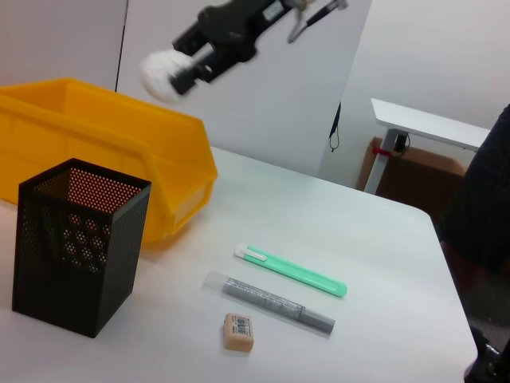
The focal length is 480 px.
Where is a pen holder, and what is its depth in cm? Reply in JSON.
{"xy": [82, 211], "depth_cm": 33.8}
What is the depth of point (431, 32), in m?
2.481
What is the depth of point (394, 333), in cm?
47.8
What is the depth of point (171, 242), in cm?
53.5
